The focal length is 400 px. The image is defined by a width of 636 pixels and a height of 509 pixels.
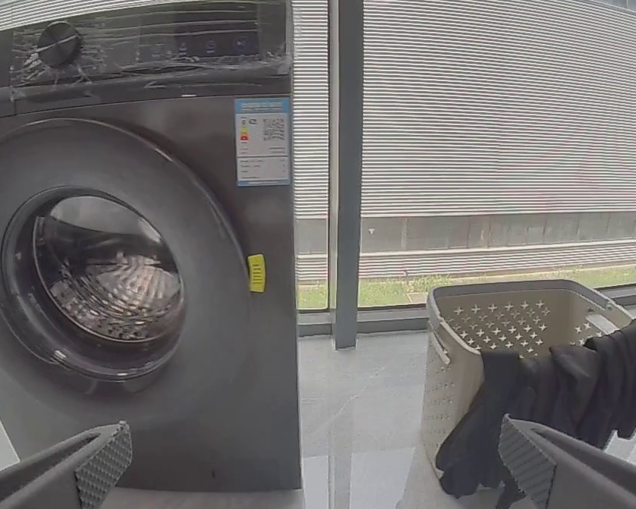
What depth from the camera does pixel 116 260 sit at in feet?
1.815

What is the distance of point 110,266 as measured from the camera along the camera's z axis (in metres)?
0.560

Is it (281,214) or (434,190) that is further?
(434,190)

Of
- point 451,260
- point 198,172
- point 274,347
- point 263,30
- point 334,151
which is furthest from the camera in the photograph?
point 451,260

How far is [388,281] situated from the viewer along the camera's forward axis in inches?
51.33

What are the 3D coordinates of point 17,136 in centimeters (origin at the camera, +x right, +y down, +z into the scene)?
(-38.8, -14.7, 41.4)

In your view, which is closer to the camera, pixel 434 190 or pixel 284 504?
pixel 284 504

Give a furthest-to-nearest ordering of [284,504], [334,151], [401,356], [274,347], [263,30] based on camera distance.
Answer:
[401,356] > [334,151] > [284,504] > [274,347] > [263,30]

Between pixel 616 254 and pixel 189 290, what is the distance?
5.320ft

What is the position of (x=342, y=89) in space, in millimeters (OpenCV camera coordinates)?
(63, -411, 928)

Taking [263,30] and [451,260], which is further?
[451,260]

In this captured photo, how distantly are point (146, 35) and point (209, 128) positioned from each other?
0.461 ft

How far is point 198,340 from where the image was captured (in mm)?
522

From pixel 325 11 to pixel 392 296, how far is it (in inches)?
36.05

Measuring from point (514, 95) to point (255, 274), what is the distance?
106.0cm

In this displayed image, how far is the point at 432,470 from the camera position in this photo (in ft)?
2.465

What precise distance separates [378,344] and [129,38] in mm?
1058

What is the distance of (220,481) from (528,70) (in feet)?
4.540

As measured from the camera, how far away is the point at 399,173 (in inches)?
46.27

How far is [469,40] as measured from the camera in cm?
104.3

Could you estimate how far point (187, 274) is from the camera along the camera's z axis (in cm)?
49.3

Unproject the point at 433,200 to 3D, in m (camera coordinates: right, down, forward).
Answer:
(0.367, -0.169, 1.215)

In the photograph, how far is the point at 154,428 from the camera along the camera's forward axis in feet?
2.013
